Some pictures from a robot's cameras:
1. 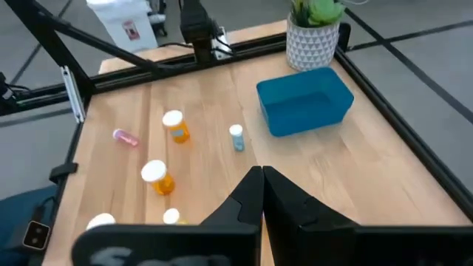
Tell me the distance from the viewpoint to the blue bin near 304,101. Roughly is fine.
23 inches
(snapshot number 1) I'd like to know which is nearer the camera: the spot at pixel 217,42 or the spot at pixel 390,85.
the spot at pixel 217,42
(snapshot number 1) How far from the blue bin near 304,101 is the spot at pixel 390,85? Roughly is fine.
61 inches
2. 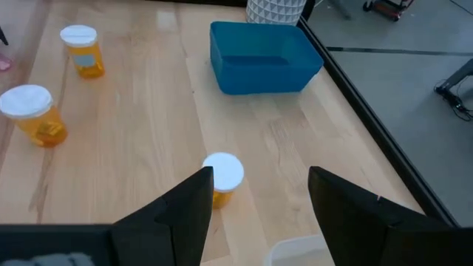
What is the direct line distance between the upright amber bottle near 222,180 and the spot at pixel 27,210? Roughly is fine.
8 inches
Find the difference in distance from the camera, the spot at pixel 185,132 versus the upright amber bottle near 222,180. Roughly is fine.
4 inches
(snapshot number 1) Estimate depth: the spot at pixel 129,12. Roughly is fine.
78 inches
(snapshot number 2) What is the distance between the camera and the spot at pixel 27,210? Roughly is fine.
10 inches
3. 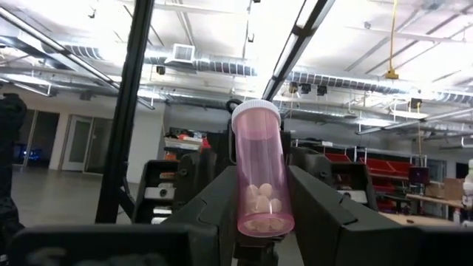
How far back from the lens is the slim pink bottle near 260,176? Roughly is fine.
4 inches
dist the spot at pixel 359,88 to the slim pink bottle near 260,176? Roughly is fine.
164 inches
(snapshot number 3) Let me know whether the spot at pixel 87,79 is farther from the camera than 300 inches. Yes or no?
no
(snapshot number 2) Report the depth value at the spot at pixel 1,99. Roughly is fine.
10 inches
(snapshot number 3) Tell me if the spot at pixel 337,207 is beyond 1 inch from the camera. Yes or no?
yes
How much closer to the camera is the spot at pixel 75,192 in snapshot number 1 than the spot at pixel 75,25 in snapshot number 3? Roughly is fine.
114 inches
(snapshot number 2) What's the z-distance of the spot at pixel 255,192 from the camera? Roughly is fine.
12 inches
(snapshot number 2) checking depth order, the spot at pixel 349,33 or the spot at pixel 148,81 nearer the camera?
the spot at pixel 148,81
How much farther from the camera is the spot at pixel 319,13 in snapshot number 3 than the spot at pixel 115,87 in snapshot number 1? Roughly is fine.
52 inches
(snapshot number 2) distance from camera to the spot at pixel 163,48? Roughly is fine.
18 inches
